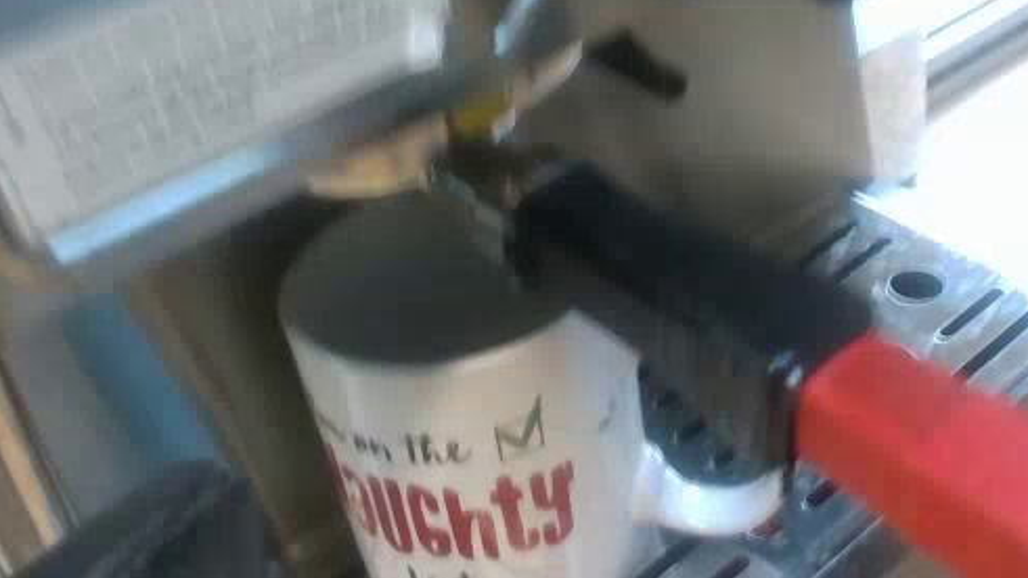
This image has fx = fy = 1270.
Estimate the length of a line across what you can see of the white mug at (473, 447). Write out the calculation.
Physical size ≈ 11.4 cm
Endpoints: (286, 286), (622, 576)
Size in pixels = √((622 - 286)² + (576 - 286)²) = 444 px
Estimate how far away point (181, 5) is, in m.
0.168
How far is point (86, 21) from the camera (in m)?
0.160
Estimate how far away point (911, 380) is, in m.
0.194
